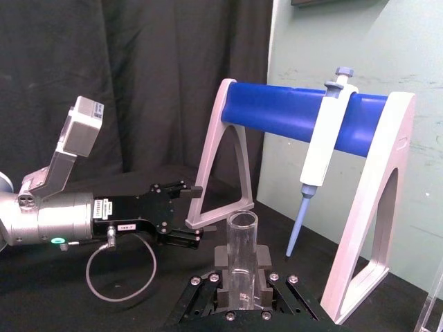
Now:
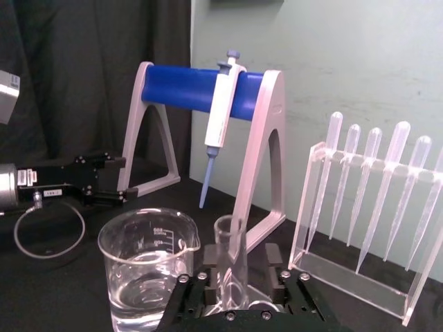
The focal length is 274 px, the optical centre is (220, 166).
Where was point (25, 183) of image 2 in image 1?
[101, 216]
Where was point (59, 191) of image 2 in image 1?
[133, 225]
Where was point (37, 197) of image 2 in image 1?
[111, 232]
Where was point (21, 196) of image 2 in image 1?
[96, 230]
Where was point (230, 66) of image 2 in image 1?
[341, 87]
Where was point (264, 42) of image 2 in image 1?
[358, 52]
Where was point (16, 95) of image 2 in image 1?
[98, 127]
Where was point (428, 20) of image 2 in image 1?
out of view
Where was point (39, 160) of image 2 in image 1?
[114, 173]
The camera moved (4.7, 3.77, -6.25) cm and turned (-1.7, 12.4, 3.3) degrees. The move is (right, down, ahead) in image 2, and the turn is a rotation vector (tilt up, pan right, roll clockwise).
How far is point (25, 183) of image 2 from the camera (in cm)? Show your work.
In image 1: (101, 216)
Lens distortion: small
Without the rotation = (101, 216) rotated by (1.7, -12.4, -3.3) degrees = (26, 223)
Shift in y = 223 - 183 = 40 px
Pixels from centre = 223 - 166 = 57 px
Depth = (focal length * move down - pixels from centre * move ahead) / shift = (274 * 3.77 - 57 * (-6.25)) / 40 = (1032.98 - (-356.25)) / 40 = 1389.23 / 40 = 34.7 cm
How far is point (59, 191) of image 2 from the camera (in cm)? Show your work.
In image 1: (133, 225)
Lens distortion: small
Without the rotation = (133, 225) rotated by (1.7, -12.4, -3.3) degrees = (66, 229)
Shift in y = 229 - 191 = 38 px
Pixels from centre = 229 - 166 = 63 px
Depth = (focal length * move down - pixels from centre * move ahead) / shift = (274 * 3.77 - 63 * (-6.25)) / 38 = (1032.98 - (-393.75)) / 38 = 1426.73 / 38 = 37.5 cm
